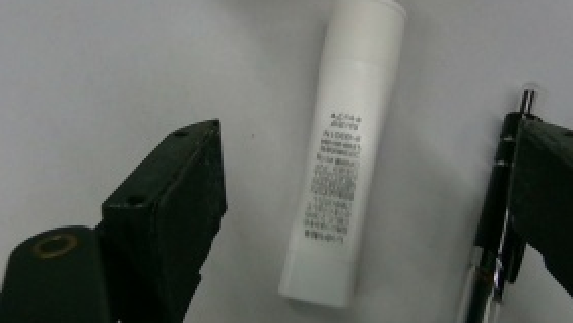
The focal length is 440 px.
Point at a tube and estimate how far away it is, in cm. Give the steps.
Pixel: (346, 149)
Edge pixels: (309, 142), (375, 155)
Apparent span = √((375 − 309)² + (155 − 142)²) = 67 px
Actual span ≈ 1.9 cm
Distance = focal length × actual span ÷ apparent span = 440 × 1.9 ÷ 67 = 12.5 cm
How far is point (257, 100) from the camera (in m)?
0.150
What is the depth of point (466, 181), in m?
0.140
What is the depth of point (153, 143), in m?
0.148
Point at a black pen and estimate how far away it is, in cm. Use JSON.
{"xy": [496, 218], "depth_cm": 12.8}
